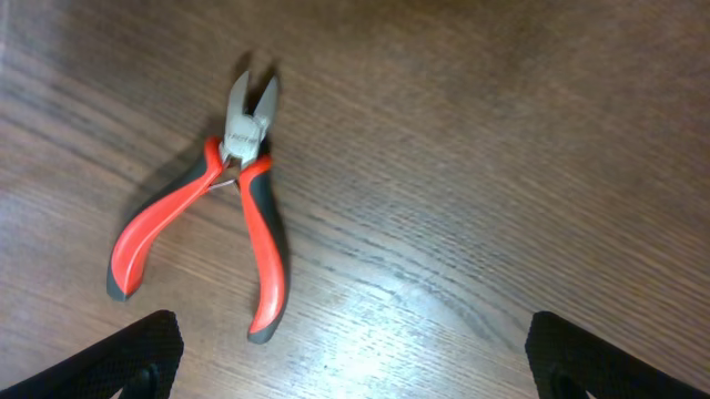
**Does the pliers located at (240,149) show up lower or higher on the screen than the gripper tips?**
In the shot, the pliers located at (240,149) appears higher than the gripper tips.

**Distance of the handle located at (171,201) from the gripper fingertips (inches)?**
3.3 in in a straight line.

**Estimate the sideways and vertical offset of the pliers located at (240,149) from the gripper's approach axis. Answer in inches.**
Shift 1.6 in to the left and 1.3 in up.

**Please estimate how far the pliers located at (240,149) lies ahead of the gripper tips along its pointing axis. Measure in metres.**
0.051 m or so.

